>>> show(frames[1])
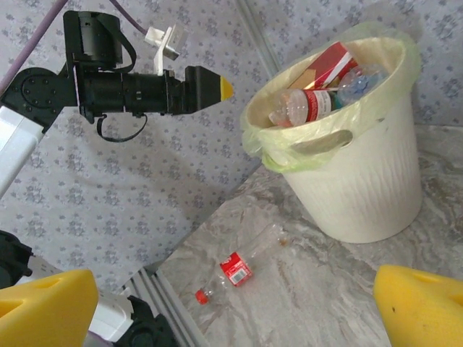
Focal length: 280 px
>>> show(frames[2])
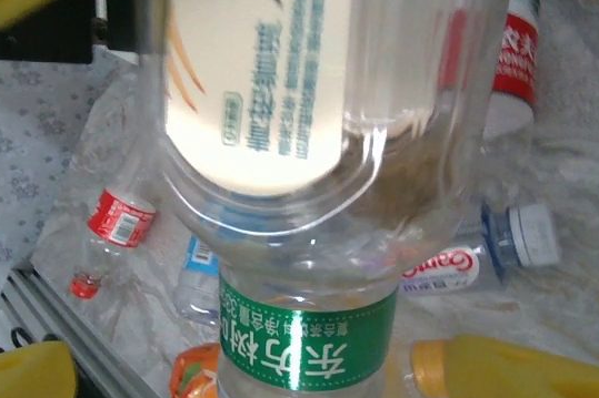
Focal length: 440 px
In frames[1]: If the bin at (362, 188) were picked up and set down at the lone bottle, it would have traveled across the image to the left.
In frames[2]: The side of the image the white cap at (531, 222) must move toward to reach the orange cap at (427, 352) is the left.
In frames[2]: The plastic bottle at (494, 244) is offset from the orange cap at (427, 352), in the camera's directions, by 3 centimeters right, 6 centimeters up and 1 centimeter back.
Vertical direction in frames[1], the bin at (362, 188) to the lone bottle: down.
